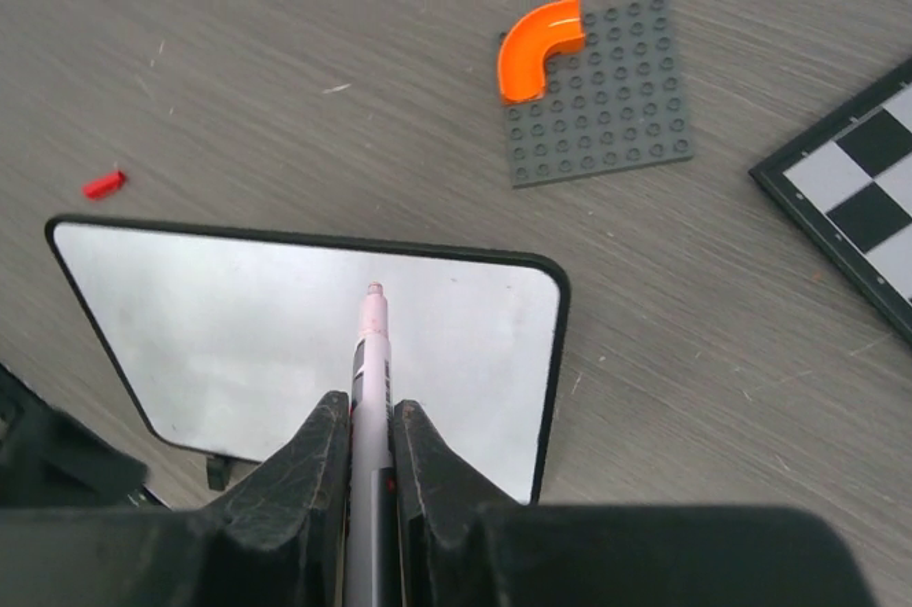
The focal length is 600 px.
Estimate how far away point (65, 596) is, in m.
0.031
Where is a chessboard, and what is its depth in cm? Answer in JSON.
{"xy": [870, 179], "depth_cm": 37.4}
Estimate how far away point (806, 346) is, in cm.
39.2
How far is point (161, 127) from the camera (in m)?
0.544
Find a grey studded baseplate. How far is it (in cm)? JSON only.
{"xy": [607, 122], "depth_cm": 43.3}
